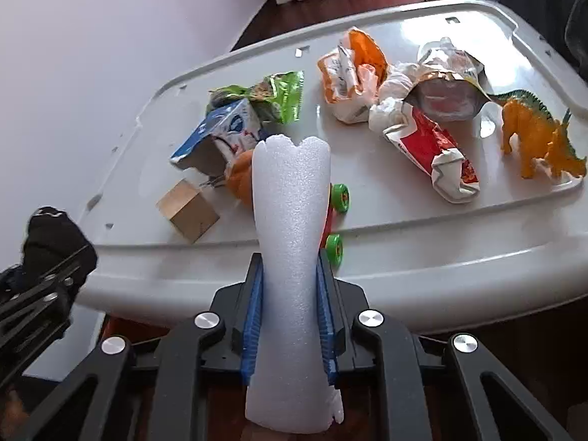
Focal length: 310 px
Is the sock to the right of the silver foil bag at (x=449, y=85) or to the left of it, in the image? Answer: left
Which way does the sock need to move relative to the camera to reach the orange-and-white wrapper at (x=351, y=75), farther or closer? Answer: farther
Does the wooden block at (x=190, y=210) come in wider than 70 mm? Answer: no
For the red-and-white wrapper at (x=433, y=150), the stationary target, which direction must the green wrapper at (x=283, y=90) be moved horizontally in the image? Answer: right
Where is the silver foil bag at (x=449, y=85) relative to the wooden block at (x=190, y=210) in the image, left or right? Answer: right
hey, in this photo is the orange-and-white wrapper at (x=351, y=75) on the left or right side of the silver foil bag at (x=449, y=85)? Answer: left
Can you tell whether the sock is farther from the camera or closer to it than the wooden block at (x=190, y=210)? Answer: closer
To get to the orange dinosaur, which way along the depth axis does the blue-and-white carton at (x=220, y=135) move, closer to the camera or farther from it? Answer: closer
